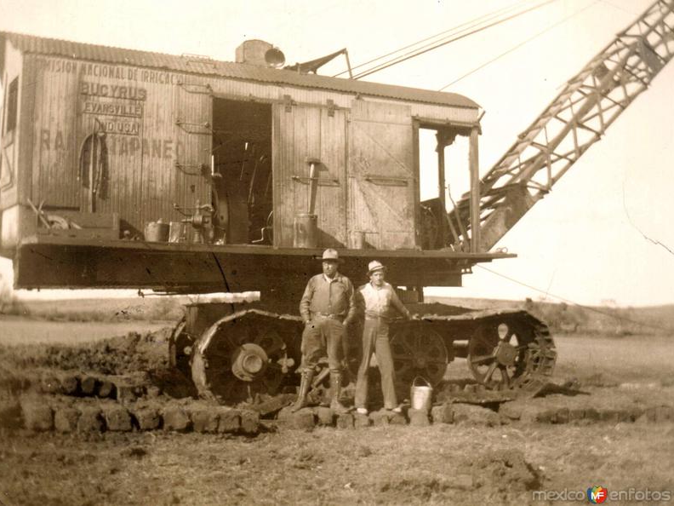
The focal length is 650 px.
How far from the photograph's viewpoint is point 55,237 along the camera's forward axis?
7.77 m

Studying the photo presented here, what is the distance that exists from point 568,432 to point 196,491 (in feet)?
16.1

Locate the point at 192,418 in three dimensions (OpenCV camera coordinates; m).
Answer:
(-1.58, 1.81, 7.09)

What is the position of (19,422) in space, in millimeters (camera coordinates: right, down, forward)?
(-3248, 1735, 6624)

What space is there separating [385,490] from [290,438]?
2.22 metres

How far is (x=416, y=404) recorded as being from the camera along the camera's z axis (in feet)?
29.4

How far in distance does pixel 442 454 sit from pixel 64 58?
267 inches

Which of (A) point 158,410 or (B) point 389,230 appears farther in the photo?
(B) point 389,230

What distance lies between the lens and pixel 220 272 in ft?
30.7

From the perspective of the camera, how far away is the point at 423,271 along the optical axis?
425 inches

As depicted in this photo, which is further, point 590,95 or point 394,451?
point 590,95

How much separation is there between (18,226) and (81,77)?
6.96ft

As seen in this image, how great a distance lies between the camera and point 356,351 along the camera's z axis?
32.9 ft

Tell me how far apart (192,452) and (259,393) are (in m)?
3.11

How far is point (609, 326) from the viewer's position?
29.0m

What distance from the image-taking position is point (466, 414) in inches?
330

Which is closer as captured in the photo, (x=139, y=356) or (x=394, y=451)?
(x=394, y=451)

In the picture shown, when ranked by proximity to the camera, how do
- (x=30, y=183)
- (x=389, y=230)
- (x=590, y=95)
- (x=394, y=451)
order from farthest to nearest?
1. (x=590, y=95)
2. (x=389, y=230)
3. (x=30, y=183)
4. (x=394, y=451)

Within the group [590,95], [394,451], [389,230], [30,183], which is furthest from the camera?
[590,95]

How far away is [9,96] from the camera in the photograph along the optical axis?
8941mm

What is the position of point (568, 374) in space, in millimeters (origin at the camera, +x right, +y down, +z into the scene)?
(4934, 2589, 13872)

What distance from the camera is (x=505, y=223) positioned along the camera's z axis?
39.2 feet

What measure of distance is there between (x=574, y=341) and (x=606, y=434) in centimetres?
1722
